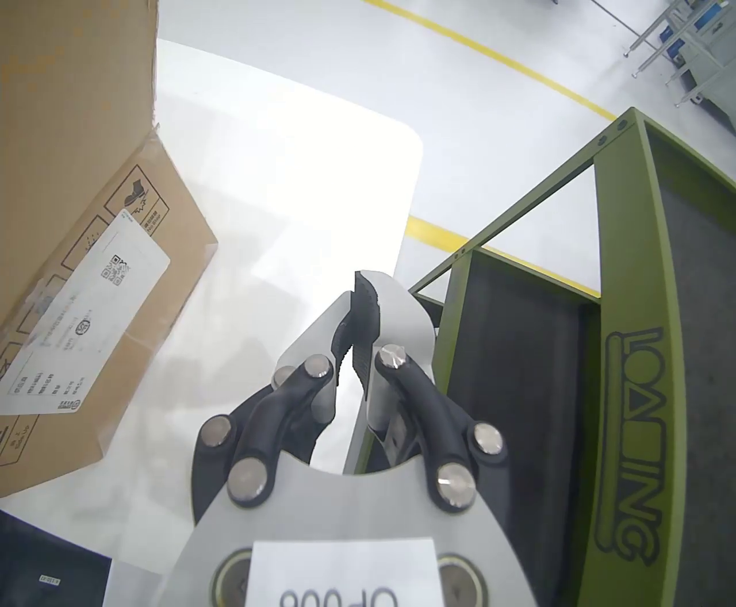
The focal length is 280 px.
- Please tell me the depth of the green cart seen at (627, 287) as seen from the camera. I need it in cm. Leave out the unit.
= 22.2
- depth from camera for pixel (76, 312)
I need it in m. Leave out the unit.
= 0.156
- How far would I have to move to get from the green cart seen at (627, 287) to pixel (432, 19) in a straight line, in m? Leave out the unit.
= 2.196
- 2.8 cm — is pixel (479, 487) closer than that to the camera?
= no
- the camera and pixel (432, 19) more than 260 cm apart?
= no
